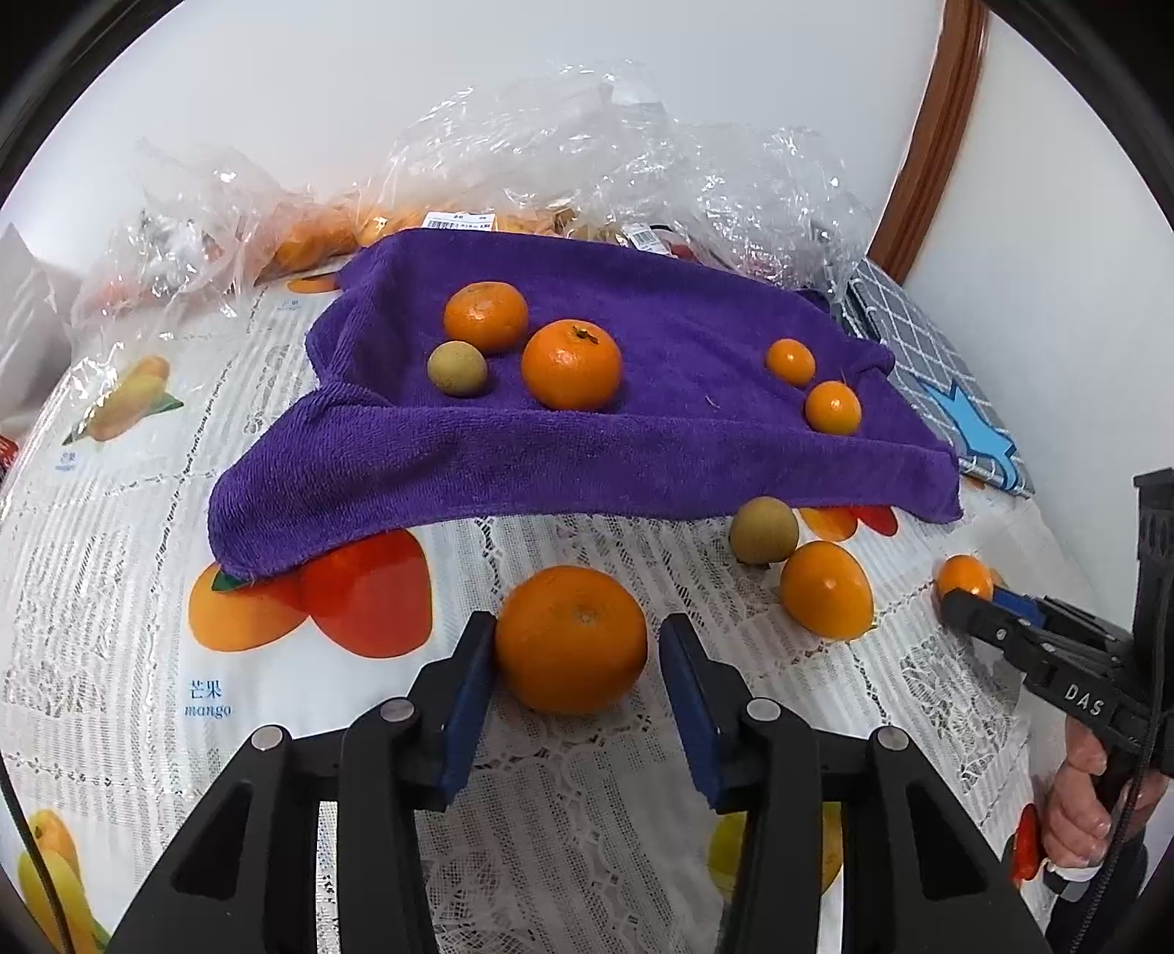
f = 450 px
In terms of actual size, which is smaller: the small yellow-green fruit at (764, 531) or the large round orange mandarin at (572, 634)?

the small yellow-green fruit

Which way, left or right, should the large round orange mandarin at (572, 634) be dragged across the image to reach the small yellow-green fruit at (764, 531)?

right

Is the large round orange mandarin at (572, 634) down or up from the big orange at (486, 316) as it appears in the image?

down

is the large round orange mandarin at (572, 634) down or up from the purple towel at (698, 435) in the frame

down

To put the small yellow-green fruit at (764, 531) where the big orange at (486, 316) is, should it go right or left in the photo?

left

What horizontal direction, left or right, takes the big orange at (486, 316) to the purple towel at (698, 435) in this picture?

right

